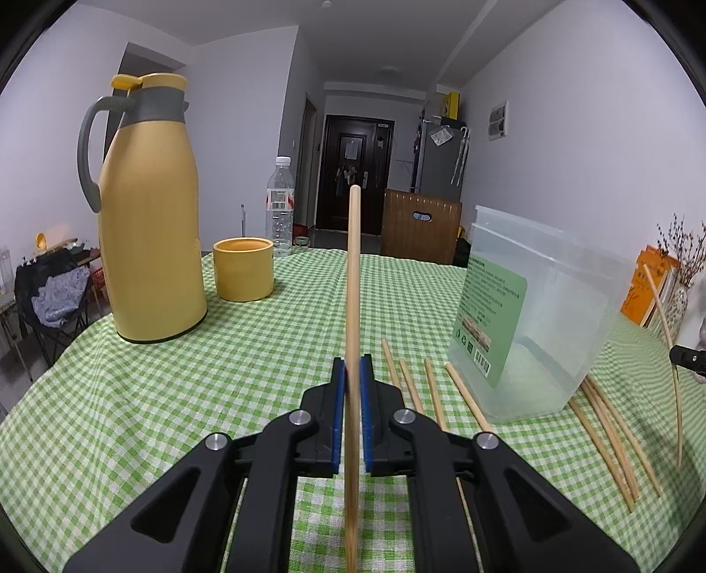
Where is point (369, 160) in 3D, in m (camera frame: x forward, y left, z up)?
(4.262, -0.332, 2.371)

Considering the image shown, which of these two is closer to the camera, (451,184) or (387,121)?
(451,184)

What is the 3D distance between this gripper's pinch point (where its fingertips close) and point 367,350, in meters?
0.177

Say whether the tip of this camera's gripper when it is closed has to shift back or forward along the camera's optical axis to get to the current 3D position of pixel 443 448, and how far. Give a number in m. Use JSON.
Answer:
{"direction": "back", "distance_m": 0.070}

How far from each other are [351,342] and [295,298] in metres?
0.292

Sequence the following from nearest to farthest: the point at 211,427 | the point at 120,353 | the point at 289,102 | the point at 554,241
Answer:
the point at 554,241, the point at 211,427, the point at 120,353, the point at 289,102

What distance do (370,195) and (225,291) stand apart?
4532mm

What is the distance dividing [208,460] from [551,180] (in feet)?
5.942

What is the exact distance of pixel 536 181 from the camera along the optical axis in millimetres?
1328

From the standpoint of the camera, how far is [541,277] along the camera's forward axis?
15.5cm

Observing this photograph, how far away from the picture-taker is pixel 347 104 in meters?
3.828

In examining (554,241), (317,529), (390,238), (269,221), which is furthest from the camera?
(390,238)

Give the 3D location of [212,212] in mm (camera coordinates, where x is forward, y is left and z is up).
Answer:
(2553, 1490, 918)

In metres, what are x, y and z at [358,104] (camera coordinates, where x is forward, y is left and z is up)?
(3.820, -0.142, 3.346)

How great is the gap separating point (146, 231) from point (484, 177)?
2659 mm

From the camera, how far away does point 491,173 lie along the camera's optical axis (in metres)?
1.986

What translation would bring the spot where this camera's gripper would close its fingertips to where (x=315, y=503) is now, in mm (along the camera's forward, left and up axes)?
(5, 22, -97)

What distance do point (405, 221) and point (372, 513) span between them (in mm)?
1261

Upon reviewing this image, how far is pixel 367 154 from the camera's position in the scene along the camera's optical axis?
4215 millimetres

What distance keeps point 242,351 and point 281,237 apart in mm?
362

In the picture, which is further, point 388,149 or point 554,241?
point 388,149

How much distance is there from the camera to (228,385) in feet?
0.732

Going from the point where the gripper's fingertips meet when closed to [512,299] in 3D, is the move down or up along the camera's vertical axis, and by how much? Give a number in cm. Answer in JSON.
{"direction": "up", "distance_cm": 3.3}

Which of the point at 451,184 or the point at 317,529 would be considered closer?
the point at 317,529

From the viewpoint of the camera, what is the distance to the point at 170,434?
0.515 feet

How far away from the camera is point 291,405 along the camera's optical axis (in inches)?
8.49

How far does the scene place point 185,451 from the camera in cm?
14.8
